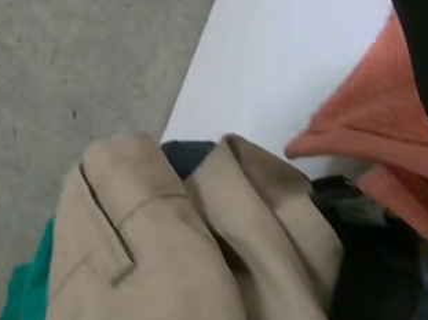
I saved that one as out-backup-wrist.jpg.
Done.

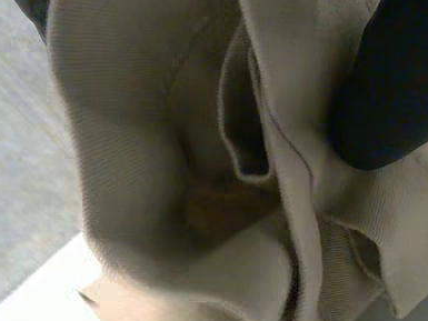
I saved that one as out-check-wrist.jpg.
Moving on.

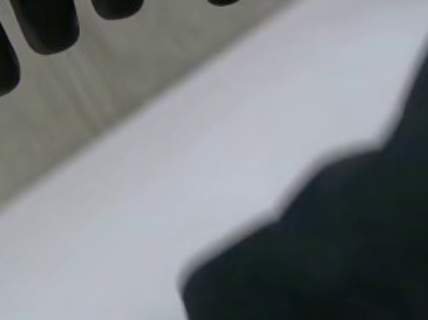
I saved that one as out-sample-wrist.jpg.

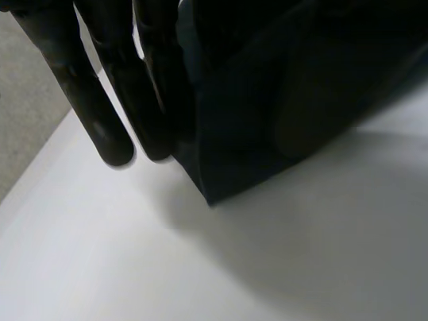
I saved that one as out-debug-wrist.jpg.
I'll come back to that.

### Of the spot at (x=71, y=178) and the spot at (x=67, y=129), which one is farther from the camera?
That would be the spot at (x=67, y=129).

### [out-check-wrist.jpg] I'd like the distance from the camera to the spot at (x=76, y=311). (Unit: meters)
Estimated at 0.355 meters.

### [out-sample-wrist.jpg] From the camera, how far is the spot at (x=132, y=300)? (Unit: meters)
Depth: 0.374 meters.

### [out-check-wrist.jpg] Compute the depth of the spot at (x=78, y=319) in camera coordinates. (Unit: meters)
That's 0.336 meters.

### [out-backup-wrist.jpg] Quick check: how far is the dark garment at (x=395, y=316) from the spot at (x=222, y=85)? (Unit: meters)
About 0.331 meters, straight-line.

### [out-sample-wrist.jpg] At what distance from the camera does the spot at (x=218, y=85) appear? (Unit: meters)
Approximately 0.652 meters.

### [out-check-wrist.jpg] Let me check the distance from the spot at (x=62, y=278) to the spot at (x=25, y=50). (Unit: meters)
0.302 meters or so.

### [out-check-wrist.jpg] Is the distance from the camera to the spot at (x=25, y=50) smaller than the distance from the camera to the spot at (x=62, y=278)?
no

